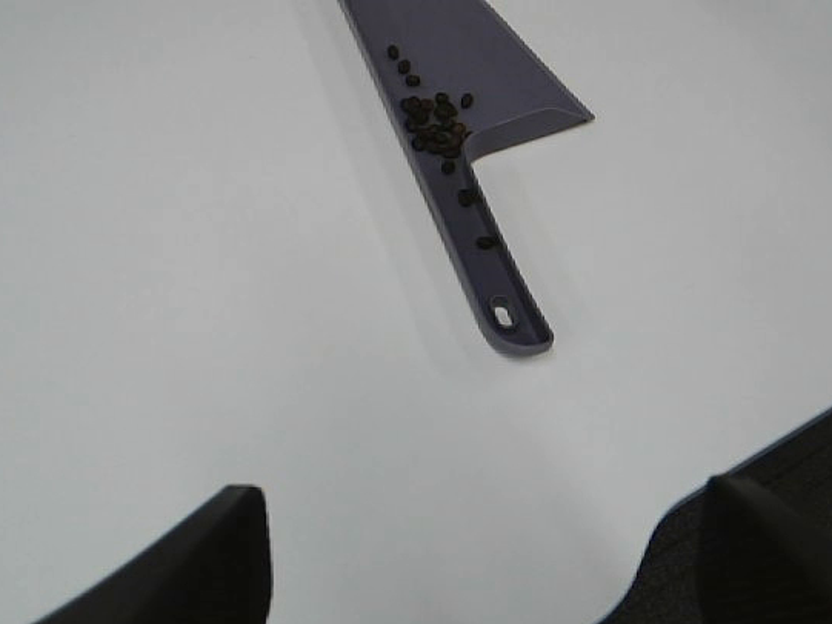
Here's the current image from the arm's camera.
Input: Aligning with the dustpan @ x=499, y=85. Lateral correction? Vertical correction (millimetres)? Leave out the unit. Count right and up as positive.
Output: [17, 51]
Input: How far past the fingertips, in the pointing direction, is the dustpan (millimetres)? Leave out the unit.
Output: 374
